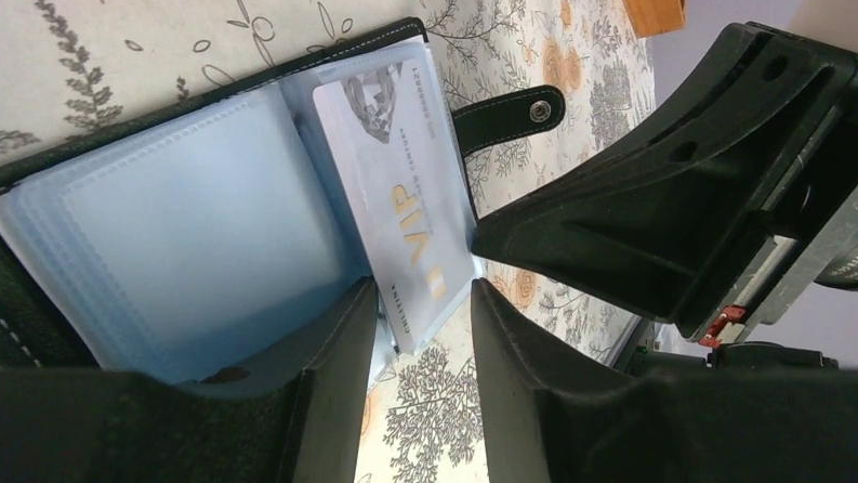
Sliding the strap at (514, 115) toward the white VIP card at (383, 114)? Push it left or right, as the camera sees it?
left
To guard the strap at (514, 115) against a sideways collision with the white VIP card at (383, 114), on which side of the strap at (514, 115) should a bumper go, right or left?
left
